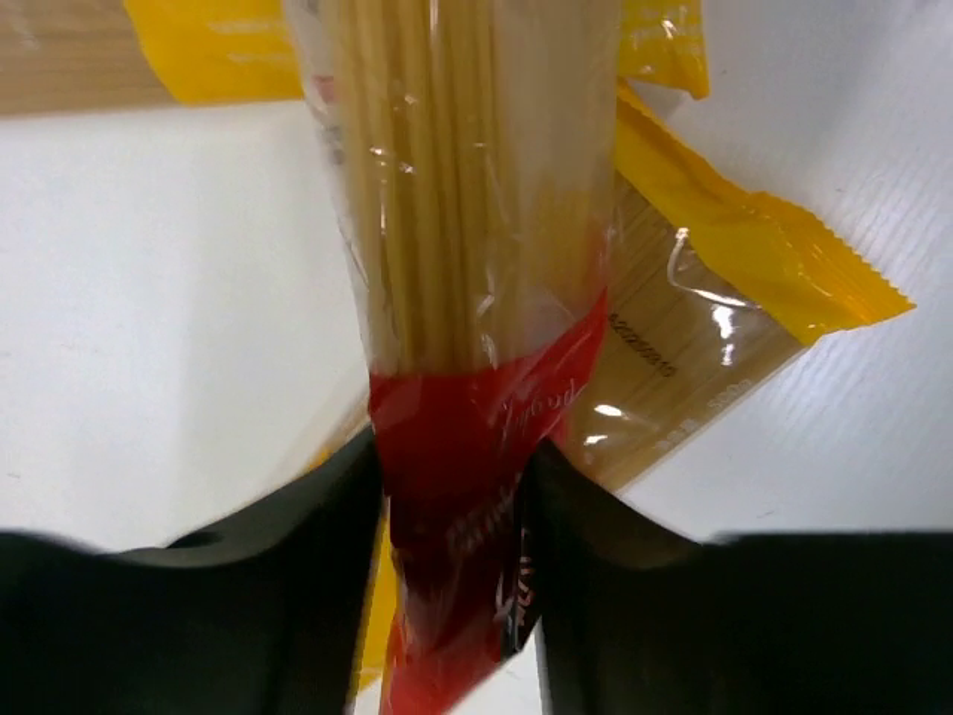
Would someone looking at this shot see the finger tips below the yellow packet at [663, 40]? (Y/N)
Y.
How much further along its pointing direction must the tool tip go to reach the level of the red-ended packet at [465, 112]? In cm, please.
2.1
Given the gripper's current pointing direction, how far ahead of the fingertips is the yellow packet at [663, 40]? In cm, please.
5.9
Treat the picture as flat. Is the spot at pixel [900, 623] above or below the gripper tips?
Below.
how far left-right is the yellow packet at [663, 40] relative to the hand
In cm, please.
4.8 right
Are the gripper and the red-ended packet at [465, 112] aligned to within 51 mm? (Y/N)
N.
